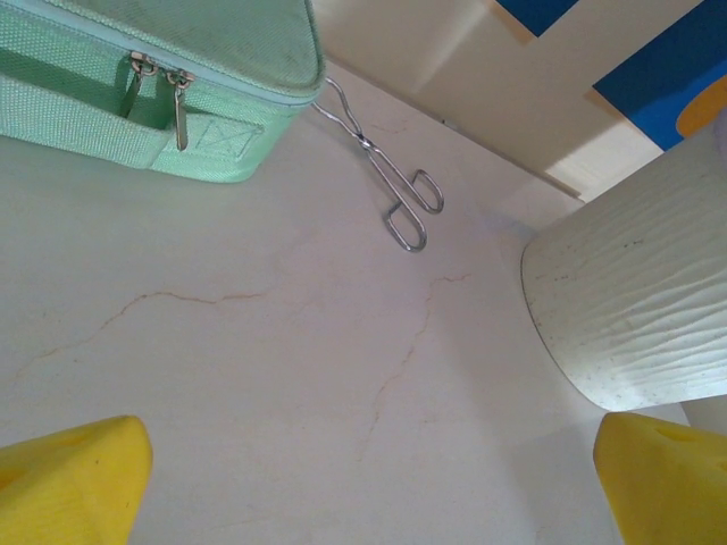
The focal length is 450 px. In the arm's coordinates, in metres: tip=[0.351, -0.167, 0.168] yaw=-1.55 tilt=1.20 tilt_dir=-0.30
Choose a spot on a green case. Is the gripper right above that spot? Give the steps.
Green case: at (183, 87)
Going straight down, the gripper lands at: (153, 518)
Gap right in the image ≈ -0.056 m (measured parallel to the ground, though from here the point appears right of the landing spot)
Gap up in the image ≈ 0.164 m
Image right, in the arm's axes = (cos(yaw), sin(yaw)) = (cos(-1.55), sin(-1.55)) = (0.021, -1.000)
Image up, in the arm's axes = (-sin(yaw), cos(yaw)) = (1.000, 0.021)
Move = gap right × image right + gap up × image up = -0.056 × (0.021, -1.000) + 0.164 × (1.000, 0.021) = (0.163, 0.059) m
New position = tip + move = (0.351, -0.167) + (0.163, 0.059) = (0.514, -0.108) m
Length of the move = √(0.163² + 0.059²) = 0.173 m
Lined up (within 0.02 m)? 0.173 ≥ 0.02, so no
